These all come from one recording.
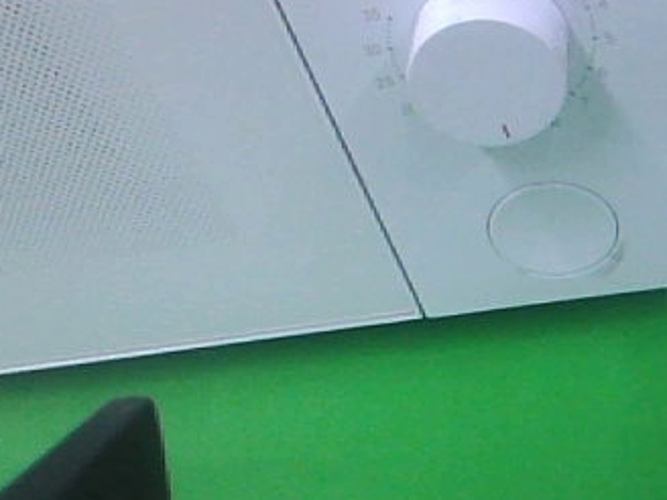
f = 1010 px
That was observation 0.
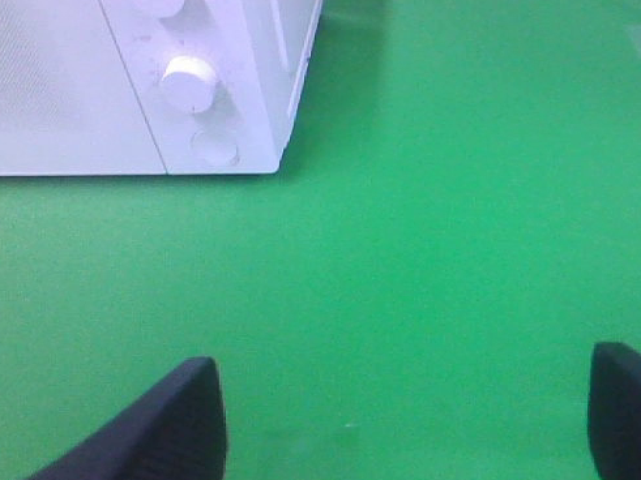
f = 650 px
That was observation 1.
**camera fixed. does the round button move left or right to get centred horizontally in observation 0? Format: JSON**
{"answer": "left"}

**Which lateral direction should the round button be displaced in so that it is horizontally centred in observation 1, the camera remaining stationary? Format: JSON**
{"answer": "right"}

